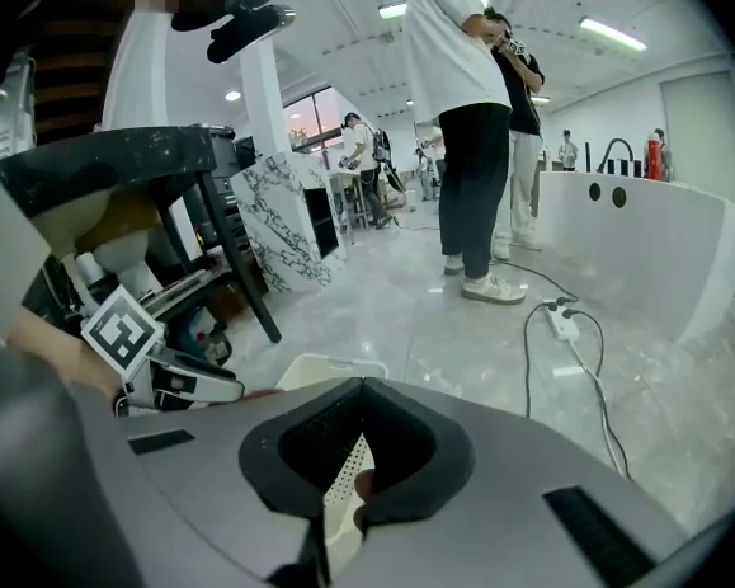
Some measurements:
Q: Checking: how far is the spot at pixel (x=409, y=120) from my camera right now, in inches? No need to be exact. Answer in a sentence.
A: In this image, the depth of the spot at pixel (x=409, y=120) is roughly 172 in.
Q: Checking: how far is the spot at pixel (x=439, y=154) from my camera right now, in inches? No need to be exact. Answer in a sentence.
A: In this image, the depth of the spot at pixel (x=439, y=154) is roughly 102 in.
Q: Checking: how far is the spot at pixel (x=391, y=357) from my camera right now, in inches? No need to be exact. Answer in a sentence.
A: In this image, the depth of the spot at pixel (x=391, y=357) is roughly 25 in.
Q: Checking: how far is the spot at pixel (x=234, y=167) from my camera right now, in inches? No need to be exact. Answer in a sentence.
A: In this image, the depth of the spot at pixel (x=234, y=167) is roughly 47 in.
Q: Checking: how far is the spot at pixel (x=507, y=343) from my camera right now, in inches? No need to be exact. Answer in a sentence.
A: In this image, the depth of the spot at pixel (x=507, y=343) is roughly 23 in.
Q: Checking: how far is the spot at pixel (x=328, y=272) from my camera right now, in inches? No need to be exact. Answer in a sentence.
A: In this image, the depth of the spot at pixel (x=328, y=272) is roughly 48 in.
